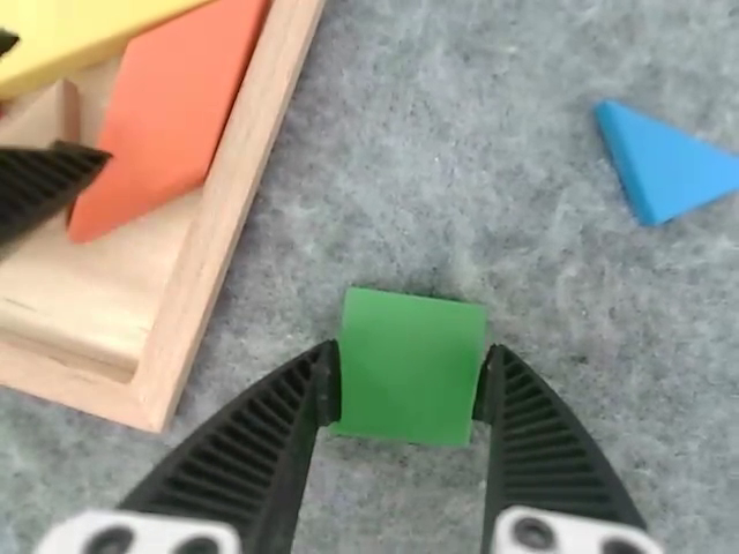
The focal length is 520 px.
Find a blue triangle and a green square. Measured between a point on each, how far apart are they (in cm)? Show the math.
Blue triangle: pixel (670, 166), depth ≈ 13.6 cm
Green square: pixel (410, 362), depth ≈ 12.9 cm
Difference across the image ≈ 8.4 cm
Depth difference = 13.6 − 12.9 = 0.7 cm
Total distance = √(difference across the image² + depth difference²) = √(8.4² + 0.7²) = 8.4 cm
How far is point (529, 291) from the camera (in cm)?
14.1
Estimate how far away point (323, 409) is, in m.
0.11
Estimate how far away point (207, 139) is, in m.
0.13
